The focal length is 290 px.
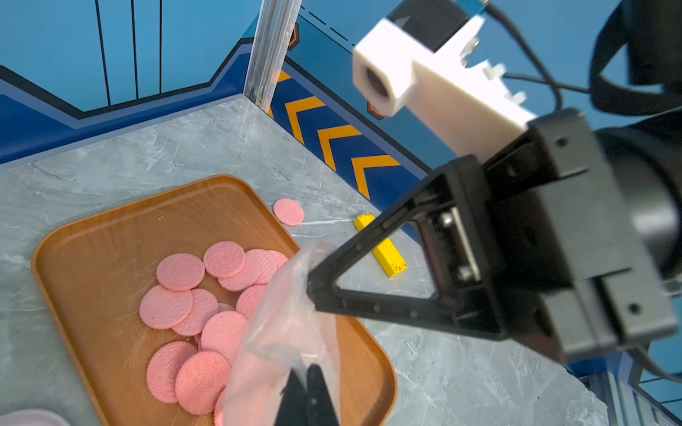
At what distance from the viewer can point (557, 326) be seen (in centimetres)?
9.5

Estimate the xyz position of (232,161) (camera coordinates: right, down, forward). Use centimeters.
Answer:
(-15.5, -6.9, 39.9)

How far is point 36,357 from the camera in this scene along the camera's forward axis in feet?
0.619

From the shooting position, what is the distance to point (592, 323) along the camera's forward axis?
0.094m

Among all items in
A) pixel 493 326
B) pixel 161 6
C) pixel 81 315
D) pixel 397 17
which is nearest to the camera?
pixel 493 326

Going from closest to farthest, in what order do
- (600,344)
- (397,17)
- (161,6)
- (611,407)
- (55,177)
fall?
1. (600,344)
2. (397,17)
3. (55,177)
4. (161,6)
5. (611,407)

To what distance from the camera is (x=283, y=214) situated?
0.379 m

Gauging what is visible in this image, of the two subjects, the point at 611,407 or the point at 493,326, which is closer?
the point at 493,326

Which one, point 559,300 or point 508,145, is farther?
point 508,145

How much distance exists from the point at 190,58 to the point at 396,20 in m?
0.376

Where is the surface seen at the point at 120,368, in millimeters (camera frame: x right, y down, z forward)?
(-171, 113, 207)

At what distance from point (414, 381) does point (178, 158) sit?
374 mm

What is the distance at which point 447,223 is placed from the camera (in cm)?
12.7

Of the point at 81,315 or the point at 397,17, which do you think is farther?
the point at 81,315

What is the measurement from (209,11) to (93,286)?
35.2 cm

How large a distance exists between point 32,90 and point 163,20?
0.157 metres

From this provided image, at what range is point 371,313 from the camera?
5.22 inches

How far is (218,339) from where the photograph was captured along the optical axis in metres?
0.241

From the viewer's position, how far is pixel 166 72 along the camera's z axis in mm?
379

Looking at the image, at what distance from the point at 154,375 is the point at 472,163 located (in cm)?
26.0

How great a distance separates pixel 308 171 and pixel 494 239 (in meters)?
0.361

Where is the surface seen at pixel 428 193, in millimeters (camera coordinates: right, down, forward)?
(37, -8, 131)

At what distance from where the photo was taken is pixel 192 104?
1.504 feet
